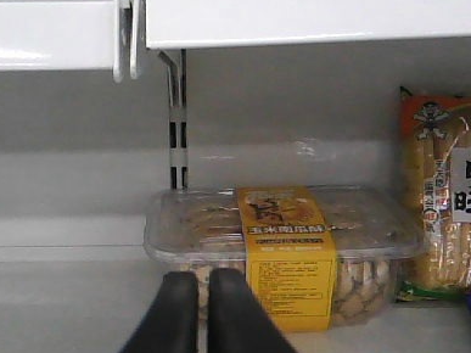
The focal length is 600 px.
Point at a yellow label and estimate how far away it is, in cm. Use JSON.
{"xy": [285, 255], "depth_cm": 49.5}
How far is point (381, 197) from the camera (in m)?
0.61
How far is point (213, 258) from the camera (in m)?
0.50
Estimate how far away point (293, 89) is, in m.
0.62
